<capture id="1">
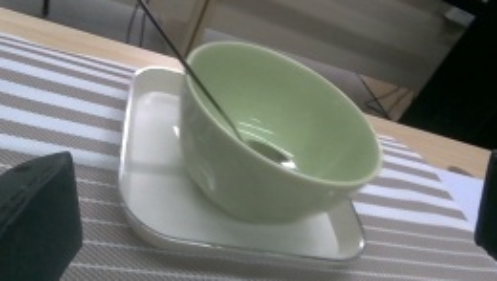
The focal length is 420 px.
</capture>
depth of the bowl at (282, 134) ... 11.4 in.
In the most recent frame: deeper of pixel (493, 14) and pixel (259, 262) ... Pixel (493, 14).
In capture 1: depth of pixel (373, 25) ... 64.2 in.
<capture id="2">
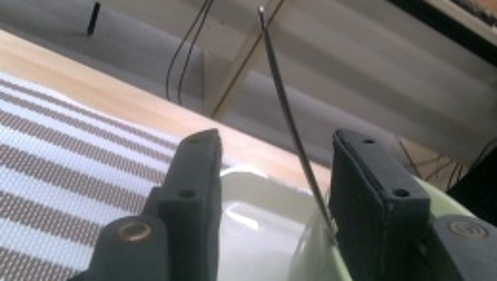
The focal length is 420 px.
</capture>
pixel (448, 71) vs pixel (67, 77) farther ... Pixel (448, 71).
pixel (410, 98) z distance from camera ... 61.5 in.
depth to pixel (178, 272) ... 2.9 in.
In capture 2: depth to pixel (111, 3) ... 46.9 in.
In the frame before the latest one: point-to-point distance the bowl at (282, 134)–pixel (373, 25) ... 58.5 in.
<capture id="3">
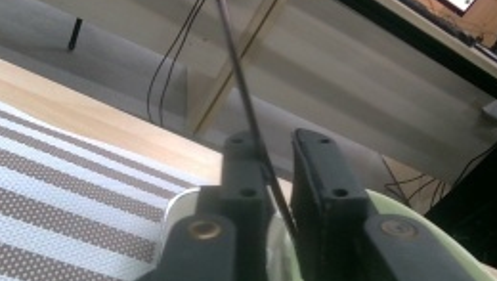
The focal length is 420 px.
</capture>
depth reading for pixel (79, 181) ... 7.3 in.
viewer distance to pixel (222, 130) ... 62.0 in.
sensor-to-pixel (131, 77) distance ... 60.4 in.
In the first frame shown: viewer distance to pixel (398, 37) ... 66.7 in.
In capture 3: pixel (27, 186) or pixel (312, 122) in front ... Pixel (27, 186).
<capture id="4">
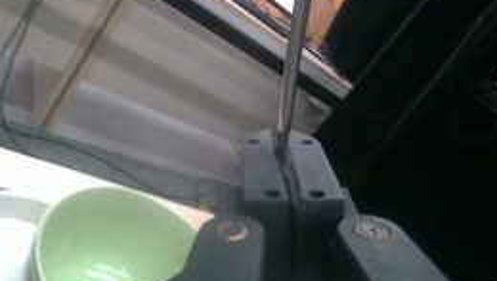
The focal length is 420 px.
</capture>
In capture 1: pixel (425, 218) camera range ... 13.2 in.
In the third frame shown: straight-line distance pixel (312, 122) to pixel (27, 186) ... 55.8 in.
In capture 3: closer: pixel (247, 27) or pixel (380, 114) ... Pixel (247, 27).
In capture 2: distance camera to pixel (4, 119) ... 7.2 in.
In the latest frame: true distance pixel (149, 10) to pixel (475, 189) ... 47.1 in.
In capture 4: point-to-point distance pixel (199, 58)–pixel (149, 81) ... 7.8 in.
